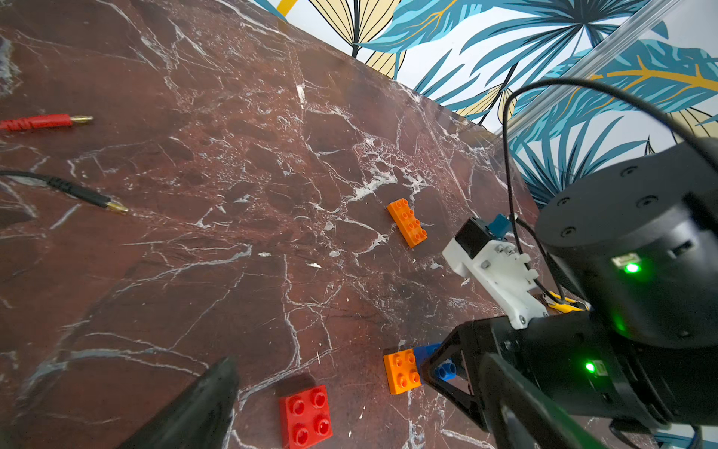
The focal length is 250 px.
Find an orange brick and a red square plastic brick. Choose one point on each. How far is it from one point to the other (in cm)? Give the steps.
Orange brick: at (402, 214), depth ~ 34.5 cm
Red square plastic brick: at (305, 407), depth ~ 18.0 cm
Difference in the image plane ~ 16.8 cm
Depth difference = 34.5 - 18.0 = 16.5 cm
Total distance = sqrt(difference in the image plane**2 + depth difference**2) = sqrt(16.8**2 + 16.5**2) = 23.5 cm
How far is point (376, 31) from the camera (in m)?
0.487
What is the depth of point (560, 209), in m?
0.138
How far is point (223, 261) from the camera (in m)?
0.215
